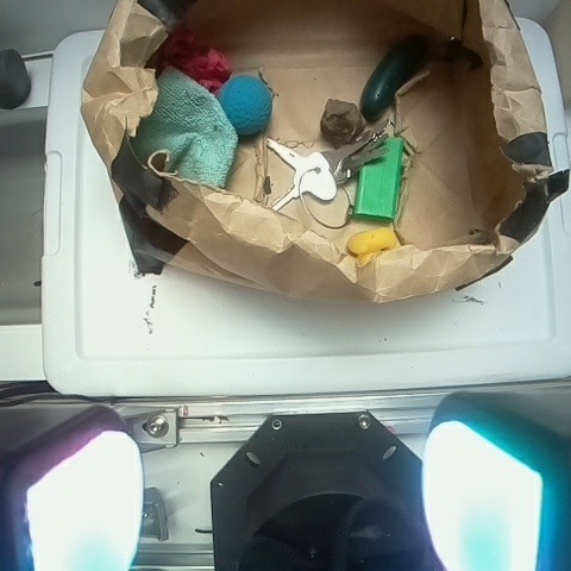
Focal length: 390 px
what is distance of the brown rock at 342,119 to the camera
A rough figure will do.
I'd estimate 11 inches.
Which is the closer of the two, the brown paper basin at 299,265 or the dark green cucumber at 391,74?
The nearer one is the brown paper basin.
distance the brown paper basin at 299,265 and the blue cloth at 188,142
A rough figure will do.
approx 6 inches
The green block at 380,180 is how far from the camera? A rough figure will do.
The green block at 380,180 sits about 11 inches away.
